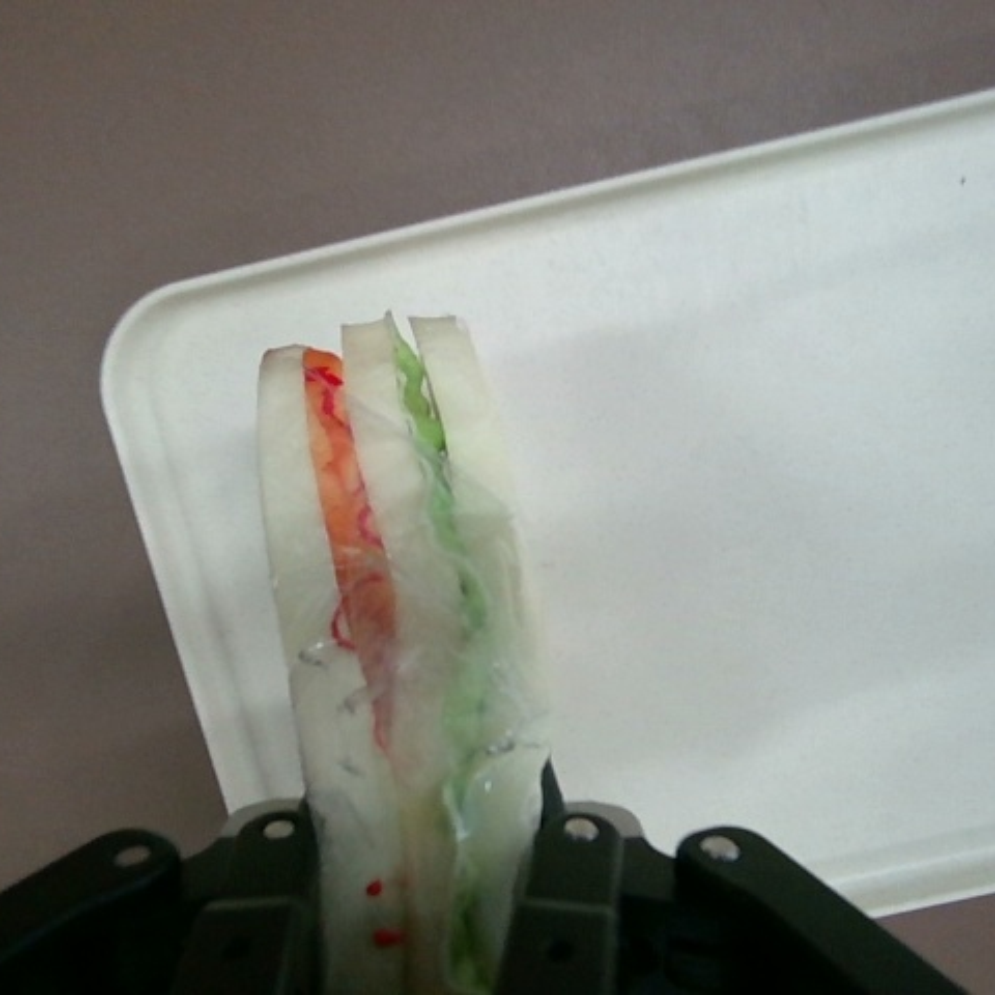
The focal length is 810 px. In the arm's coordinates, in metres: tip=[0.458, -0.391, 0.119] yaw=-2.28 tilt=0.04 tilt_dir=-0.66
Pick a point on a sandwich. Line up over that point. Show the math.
Sandwich: pixel (396, 622)
Where the gripper would land: (445, 765)
Gap right in the image: about -0.005 m
Gap up in the image: about 0.038 m
Image right, in the arm's axes = (cos(yaw), sin(yaw)) = (cos(-2.28), sin(-2.28)) = (-0.651, -0.759)
Image up, in the arm's axes = (-sin(yaw), cos(yaw)) = (0.759, -0.651)
Move = gap right * image right + gap up * image up = -0.005 * (-0.651, -0.759) + 0.038 * (0.759, -0.651) = (0.032, -0.021) m
Target = tip + move = (0.458, -0.391) + (0.032, -0.021) = (0.490, -0.412) m
Distance to move = sqrt(0.032^2 + (-0.021)^2) = 0.038 m
Lined up before the move (within 0.02 m)? 0.038 >= 0.02, so no
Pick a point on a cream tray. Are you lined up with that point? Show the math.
Cream tray: pixel (832, 519)
Where the gripper would land: (445, 765)
Gap right in the image: about 0.124 m
Gap up in the image: about 0.033 m
Image right, in the arm's axes = (cos(yaw), sin(yaw)) = (cos(-2.28), sin(-2.28)) = (-0.651, -0.759)
Image up, in the arm's axes = (-sin(yaw), cos(yaw)) = (0.759, -0.651)
Move = gap right * image right + gap up * image up = 0.124 * (-0.651, -0.759) + 0.033 * (0.759, -0.651) = (-0.056, -0.116) m
Target = tip + move = (0.458, -0.391) + (-0.056, -0.116) = (0.402, -0.507) m
Distance to move = sqrt((-0.056)^2 + (-0.116)^2) = 0.129 m
Lined up (within 0.02 m)? 0.129 >= 0.02, so no
